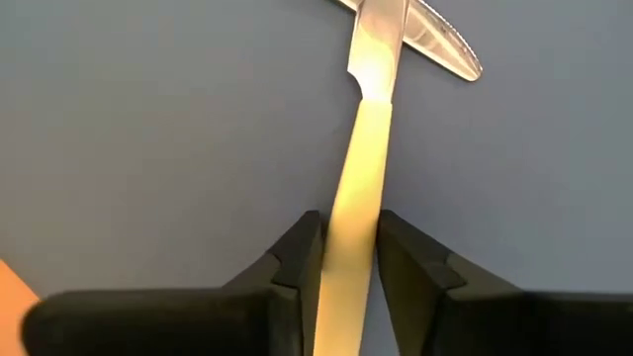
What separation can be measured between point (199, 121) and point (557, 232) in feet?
0.410

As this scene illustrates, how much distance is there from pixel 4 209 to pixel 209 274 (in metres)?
0.074

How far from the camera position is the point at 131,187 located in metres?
0.107

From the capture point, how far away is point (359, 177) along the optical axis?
10.0 centimetres

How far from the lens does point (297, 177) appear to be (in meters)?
0.106

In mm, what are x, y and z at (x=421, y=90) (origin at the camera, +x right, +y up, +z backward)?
(34, 28, -103)

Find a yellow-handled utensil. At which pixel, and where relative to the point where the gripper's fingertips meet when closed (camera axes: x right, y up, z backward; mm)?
(363, 159), offset (4, 24, 9)

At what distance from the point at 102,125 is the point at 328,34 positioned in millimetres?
81

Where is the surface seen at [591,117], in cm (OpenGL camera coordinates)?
(8.9, 2.0, -10.3)

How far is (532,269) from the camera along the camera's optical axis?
0.107m

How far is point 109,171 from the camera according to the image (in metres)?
0.107

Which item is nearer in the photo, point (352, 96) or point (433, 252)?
point (433, 252)

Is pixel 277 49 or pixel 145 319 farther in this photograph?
pixel 277 49

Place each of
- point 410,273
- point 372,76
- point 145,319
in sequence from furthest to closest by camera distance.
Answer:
point 372,76
point 410,273
point 145,319

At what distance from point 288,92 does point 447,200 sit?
0.063 meters

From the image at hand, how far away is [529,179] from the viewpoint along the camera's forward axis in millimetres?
105

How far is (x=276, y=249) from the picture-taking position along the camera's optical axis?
0.250 ft

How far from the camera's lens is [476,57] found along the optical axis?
0.102 meters
